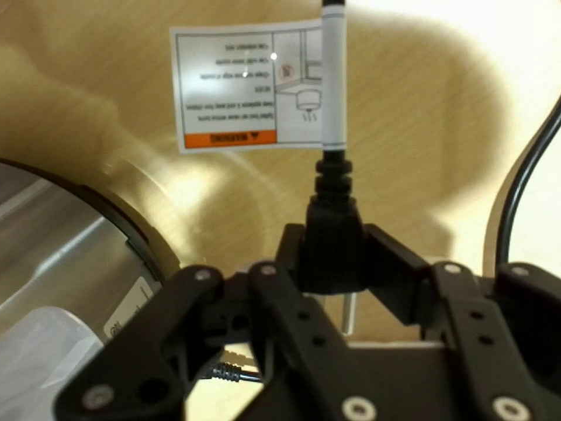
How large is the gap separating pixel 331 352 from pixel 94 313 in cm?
17.3

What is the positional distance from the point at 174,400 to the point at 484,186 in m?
0.256

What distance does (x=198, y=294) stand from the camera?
4.52 inches

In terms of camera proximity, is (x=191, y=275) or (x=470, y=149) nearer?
(x=191, y=275)

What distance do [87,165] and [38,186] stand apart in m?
0.054

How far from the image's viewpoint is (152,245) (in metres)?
0.314

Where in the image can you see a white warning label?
(250, 94)

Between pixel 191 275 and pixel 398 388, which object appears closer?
pixel 398 388

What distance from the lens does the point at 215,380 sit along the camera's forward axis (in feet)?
1.258

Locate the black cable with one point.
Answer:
(332, 176)

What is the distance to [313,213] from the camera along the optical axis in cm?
16.5

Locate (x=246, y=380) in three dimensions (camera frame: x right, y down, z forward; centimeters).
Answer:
(-2.8, 14.1, 35.3)

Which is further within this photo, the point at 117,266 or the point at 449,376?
the point at 117,266

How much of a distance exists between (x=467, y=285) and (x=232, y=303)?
6.6 cm

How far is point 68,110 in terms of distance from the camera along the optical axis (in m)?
0.299

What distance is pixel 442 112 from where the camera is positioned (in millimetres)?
272

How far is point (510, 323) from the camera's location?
12.2 centimetres

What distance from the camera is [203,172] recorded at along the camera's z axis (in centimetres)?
30.6

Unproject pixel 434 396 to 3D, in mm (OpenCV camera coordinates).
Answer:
(30, 36, 85)
